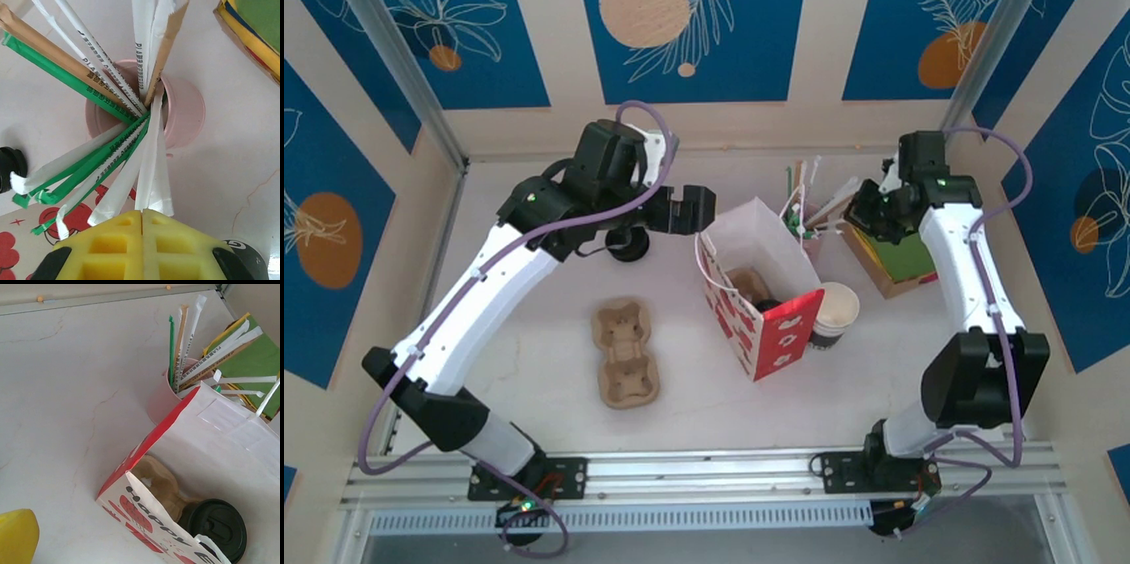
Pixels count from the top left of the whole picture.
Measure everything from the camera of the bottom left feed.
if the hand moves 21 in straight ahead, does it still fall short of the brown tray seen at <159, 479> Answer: nope
